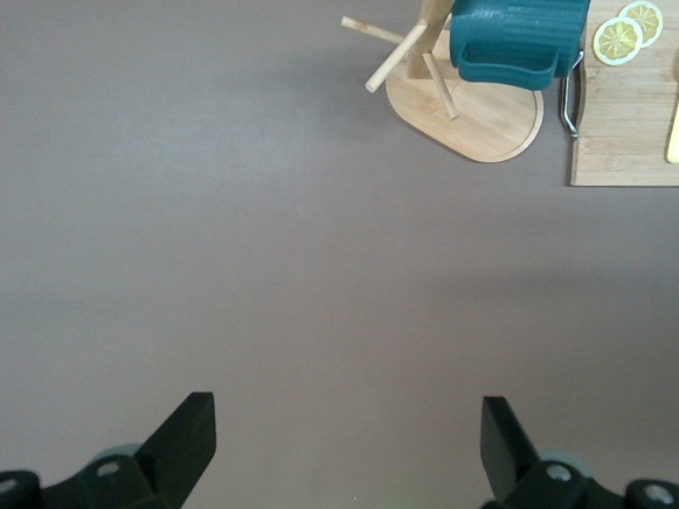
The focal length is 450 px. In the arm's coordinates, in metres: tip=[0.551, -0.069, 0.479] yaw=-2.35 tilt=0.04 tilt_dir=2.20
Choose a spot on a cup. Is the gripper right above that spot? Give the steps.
Cup: at (518, 19)
Where the gripper would land: (373, 250)
Gap right in the picture ≈ 0.116 m
Gap up in the picture ≈ 0.209 m
Picture right, in the arm's axes = (cos(yaw), sin(yaw)) = (cos(-2.35), sin(-2.35)) = (-0.703, -0.711)
Picture up, in the arm's axes = (-sin(yaw), cos(yaw)) = (0.711, -0.703)
Move = gap right × picture right + gap up × picture up = 0.116 × (-0.703, -0.711) + 0.209 × (0.711, -0.703) = (0.067, -0.229) m
New position = tip + move = (0.551, -0.069) + (0.067, -0.229) = (0.618, -0.298) m
Distance to move = √(0.067² + (-0.229)²) = 0.239 m
Lined up (within 0.02 m)? 0.239 ≥ 0.02, so no
